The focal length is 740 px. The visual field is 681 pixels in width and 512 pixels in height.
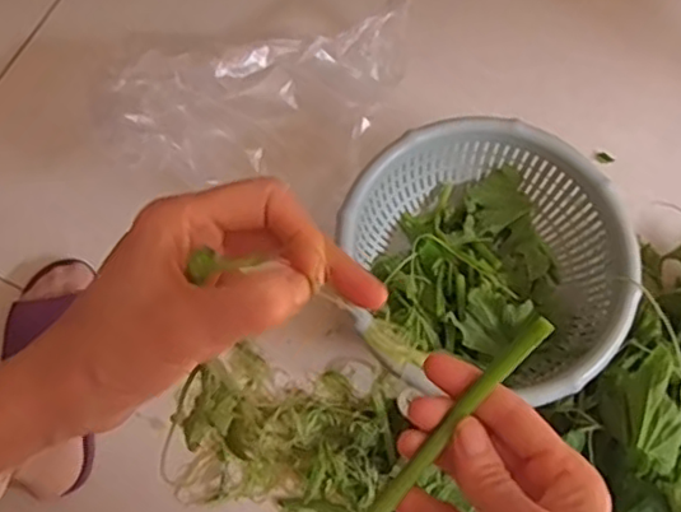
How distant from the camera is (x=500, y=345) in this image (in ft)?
2.353

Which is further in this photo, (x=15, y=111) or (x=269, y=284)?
(x=15, y=111)

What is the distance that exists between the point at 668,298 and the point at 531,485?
52.4cm

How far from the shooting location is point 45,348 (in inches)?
10.28

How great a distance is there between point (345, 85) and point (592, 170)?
0.278 m

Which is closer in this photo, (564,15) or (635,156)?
(635,156)

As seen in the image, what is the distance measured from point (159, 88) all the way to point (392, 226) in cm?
28.0

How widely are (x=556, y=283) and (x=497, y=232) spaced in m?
0.087

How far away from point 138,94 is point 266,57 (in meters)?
0.135

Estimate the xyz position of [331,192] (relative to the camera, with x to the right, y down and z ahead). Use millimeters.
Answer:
(-9, -68, 794)

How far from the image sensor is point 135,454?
74.1 cm

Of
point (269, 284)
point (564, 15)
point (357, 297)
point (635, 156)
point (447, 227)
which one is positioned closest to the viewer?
point (269, 284)

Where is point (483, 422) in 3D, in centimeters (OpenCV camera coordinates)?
(6.2, 7.2, 32.4)

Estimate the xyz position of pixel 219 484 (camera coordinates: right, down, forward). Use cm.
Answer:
(-11.7, 22.1, 73.1)

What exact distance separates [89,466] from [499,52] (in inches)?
26.50

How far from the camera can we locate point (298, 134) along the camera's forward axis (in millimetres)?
782

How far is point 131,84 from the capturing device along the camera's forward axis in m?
0.739

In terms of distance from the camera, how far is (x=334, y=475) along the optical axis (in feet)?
2.376

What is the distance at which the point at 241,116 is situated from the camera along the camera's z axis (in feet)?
2.627

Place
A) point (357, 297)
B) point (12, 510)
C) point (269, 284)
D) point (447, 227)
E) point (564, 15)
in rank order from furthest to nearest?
point (564, 15) > point (447, 227) > point (12, 510) > point (357, 297) > point (269, 284)

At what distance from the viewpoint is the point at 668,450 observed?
680 mm

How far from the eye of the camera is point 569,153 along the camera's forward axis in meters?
0.725

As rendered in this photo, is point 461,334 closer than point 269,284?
No
